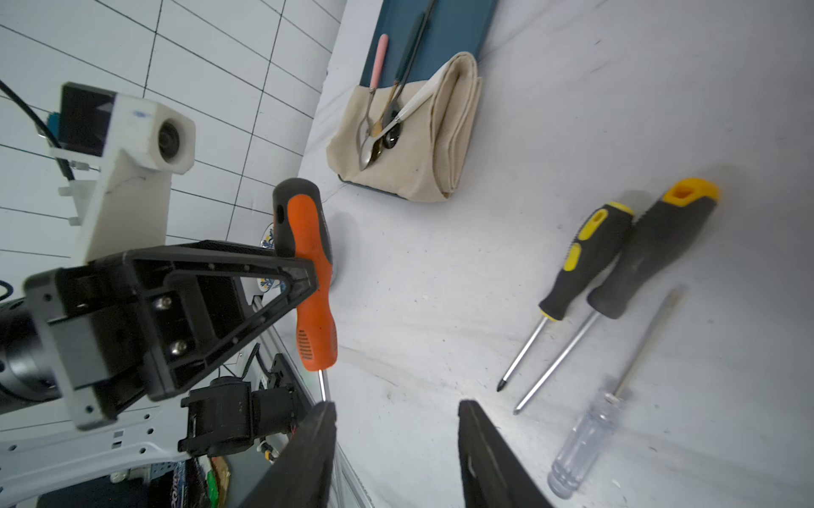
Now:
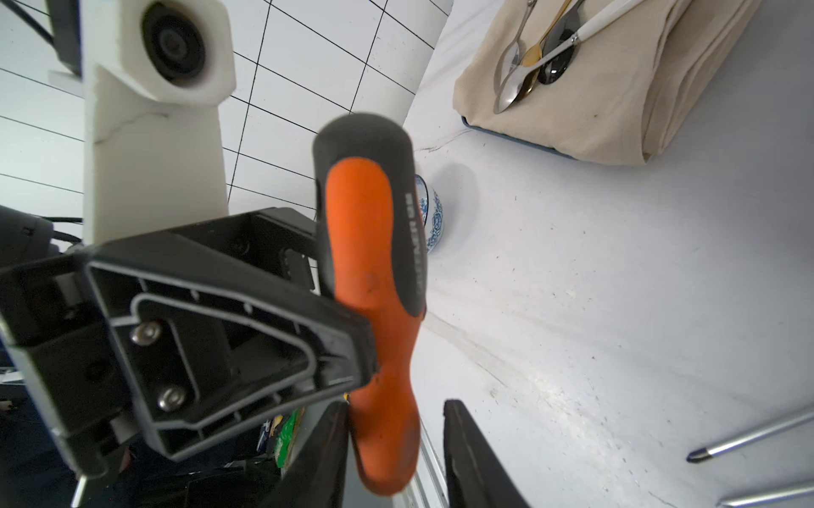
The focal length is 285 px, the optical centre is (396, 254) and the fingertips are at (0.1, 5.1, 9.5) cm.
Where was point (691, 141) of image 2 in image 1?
[466, 182]
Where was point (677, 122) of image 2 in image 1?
[456, 171]
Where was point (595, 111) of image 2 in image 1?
[416, 166]
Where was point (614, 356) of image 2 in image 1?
[453, 335]
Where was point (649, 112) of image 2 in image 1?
[437, 167]
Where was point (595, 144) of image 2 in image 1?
[416, 189]
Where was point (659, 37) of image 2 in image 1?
[430, 124]
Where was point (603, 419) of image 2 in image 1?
[455, 384]
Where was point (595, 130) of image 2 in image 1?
[416, 179]
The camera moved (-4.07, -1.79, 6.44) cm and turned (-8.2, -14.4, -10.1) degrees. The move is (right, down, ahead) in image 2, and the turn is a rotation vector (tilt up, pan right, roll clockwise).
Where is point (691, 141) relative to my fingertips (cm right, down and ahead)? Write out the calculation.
Same point in image 1: (466, 182)
Lens distortion: small
Without the rotation = (466, 182) rotated by (8.2, 14.4, 10.1) degrees = (572, 149)
Shift in x = 572 - 691 = -119 px
Pixels from centre = 572 - 396 = 176 px
Depth = (focal length · move right - pixels from centre · move ahead) / shift = (285 · (-4.07) - 176 · 6.44) / (-119) = (-1159.95 - 1133.44) / (-119) = -2293.39 / (-119) = 19.3 cm
Right of the camera ≈ 20.1 cm
Down from the camera ≈ -7.1 cm
From the fingertips = (right, down, depth) - fingertips = (20.1, -7.1, 19.3) - (0.1, 5.1, 9.5) = (20.0, -12.2, 9.8) cm
Is that point where the fingertips would close? no
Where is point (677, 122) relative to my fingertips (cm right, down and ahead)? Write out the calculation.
Same point in image 1: (456, 171)
Lens distortion: small
Without the rotation = (456, 171) rotated by (8.2, 14.4, 10.1) degrees = (563, 134)
Shift in x = 563 - 677 = -114 px
Pixels from centre = 563 - 396 = 167 px
Depth = (focal length · move right - pixels from centre · move ahead) / shift = (285 · (-4.07) - 167 · 6.44) / (-114) = (-1159.95 - 1075.48) / (-114) = -2235.43 / (-114) = 19.6 cm
Right of the camera ≈ 19.4 cm
Down from the camera ≈ -8.5 cm
From the fingertips = (right, down, depth) - fingertips = (19.4, -8.5, 19.6) - (0.1, 5.1, 9.5) = (19.3, -13.6, 10.1) cm
Is that point where the fingertips would close? no
